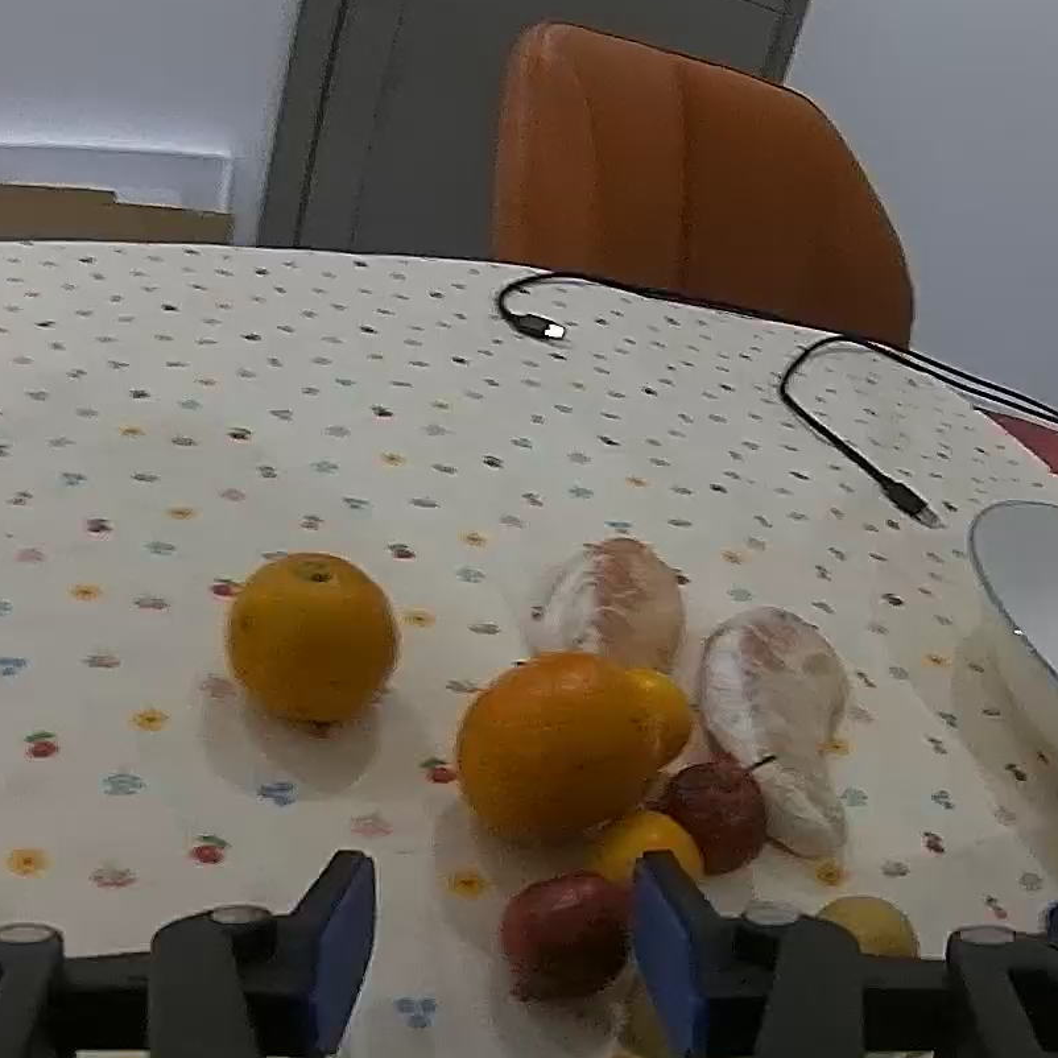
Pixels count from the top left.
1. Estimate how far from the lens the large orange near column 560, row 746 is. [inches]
7.6 inches
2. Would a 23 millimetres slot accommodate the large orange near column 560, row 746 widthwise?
no
